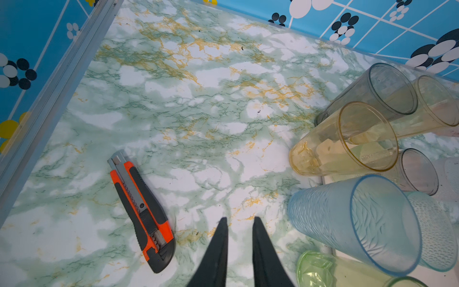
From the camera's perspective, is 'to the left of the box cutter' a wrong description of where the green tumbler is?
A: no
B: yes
B
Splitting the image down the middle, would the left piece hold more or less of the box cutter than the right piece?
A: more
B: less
A
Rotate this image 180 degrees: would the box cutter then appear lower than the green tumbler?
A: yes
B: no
A
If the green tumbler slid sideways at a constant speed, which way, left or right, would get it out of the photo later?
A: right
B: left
B
